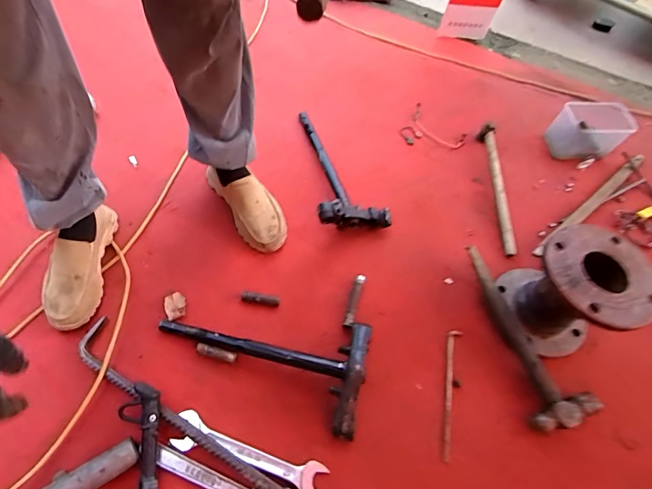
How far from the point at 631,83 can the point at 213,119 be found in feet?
5.233

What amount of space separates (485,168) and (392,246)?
367 mm

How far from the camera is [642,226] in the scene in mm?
981

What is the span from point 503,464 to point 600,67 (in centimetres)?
155.0

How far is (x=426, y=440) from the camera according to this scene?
0.719 meters

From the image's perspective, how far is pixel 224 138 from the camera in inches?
30.90

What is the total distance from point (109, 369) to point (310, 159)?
0.770 metres

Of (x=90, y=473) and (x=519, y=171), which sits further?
(x=519, y=171)

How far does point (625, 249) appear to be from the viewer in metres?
0.713

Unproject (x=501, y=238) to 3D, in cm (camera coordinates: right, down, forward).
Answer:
(40.3, -1.4, 94.6)

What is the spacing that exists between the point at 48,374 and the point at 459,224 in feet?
3.023

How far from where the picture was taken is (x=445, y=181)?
3.448 feet

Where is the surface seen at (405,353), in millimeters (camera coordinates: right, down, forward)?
(153, 212, 779)

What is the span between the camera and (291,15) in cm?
143.6

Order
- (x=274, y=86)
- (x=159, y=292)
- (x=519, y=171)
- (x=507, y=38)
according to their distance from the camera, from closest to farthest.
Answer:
(x=159, y=292)
(x=519, y=171)
(x=274, y=86)
(x=507, y=38)

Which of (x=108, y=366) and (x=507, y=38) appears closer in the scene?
(x=108, y=366)

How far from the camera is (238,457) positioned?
0.639 meters

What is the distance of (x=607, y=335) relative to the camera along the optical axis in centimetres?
85.8

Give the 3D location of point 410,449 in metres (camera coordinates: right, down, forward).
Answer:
(0.150, 0.369, 0.720)

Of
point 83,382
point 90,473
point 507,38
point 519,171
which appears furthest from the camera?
point 507,38

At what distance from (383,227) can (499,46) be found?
116.1cm

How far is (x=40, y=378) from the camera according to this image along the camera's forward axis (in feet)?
2.234

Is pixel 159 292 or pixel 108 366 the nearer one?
pixel 108 366
